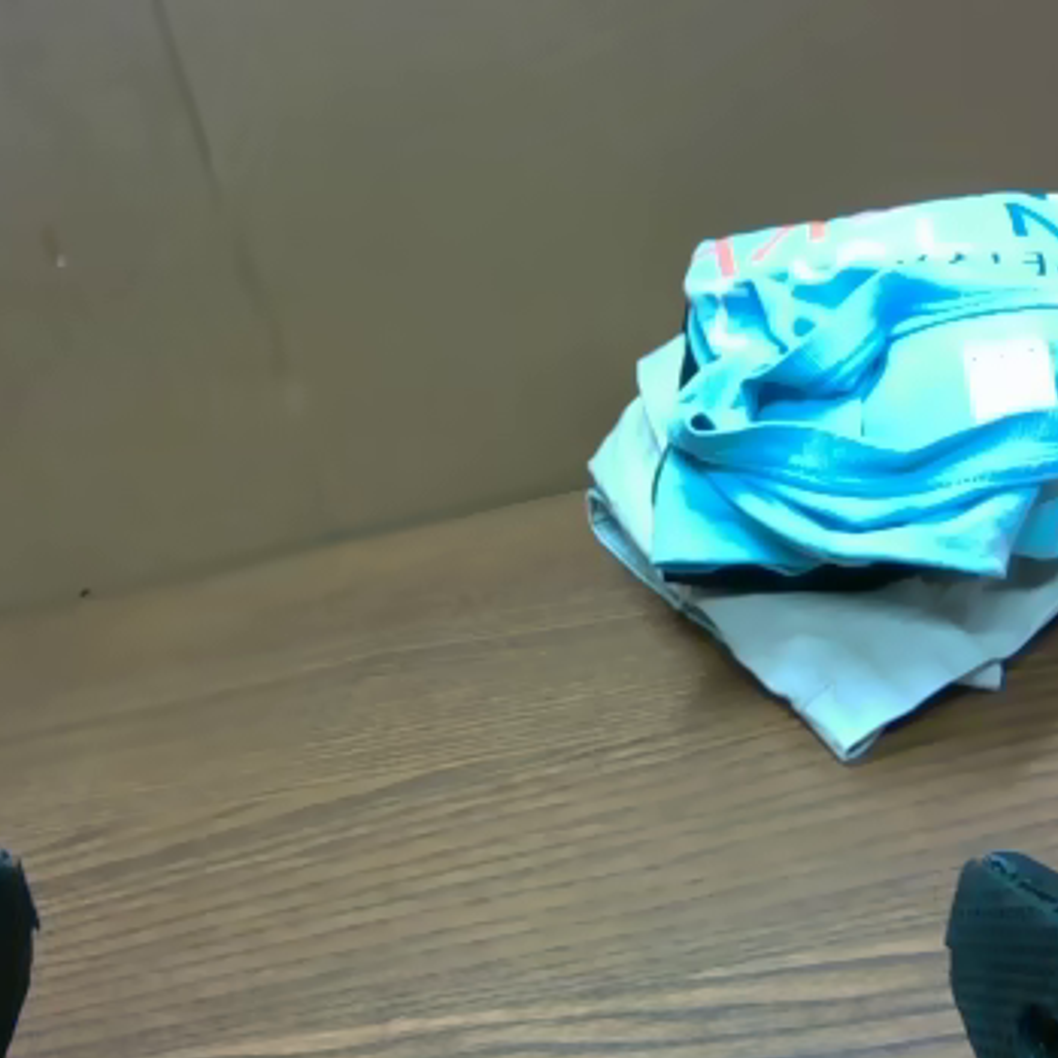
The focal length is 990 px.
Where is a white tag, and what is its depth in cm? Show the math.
Position in the image: (1004, 365)
Endpoints: (969, 384), (1053, 369)
Apparent size = sqrt((1053 - 969)**2 + (384 - 369)**2) = 85 px
Real size ~ 2.7 cm
Distance from the camera = focal length * real size / apparent size = 990 * 2.7 / 85 = 31.4 cm
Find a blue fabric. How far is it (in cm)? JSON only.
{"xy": [844, 465], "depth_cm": 34.3}
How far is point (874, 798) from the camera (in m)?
0.341
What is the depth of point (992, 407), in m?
0.323
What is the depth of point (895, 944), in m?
0.288
